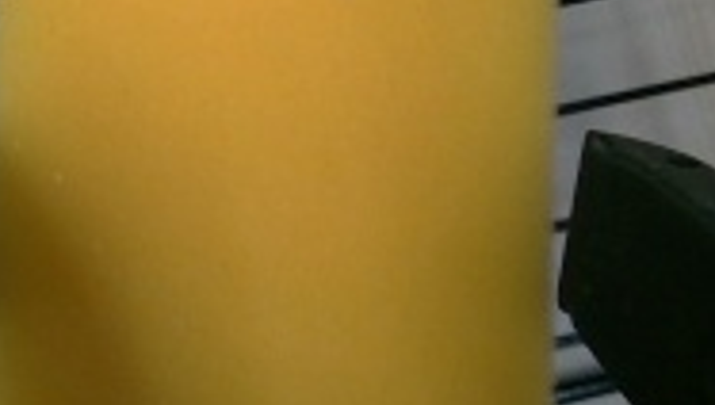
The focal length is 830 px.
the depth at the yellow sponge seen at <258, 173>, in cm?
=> 9.9 centimeters or so.
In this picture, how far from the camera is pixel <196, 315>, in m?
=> Maybe 0.098 meters.
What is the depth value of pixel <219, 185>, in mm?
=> It's about 98 millimeters away.
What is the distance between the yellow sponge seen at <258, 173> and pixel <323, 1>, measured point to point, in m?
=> Roughly 0.022 meters.
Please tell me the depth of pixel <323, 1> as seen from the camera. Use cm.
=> Its depth is about 9.8 centimeters.
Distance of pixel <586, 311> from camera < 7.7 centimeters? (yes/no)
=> No
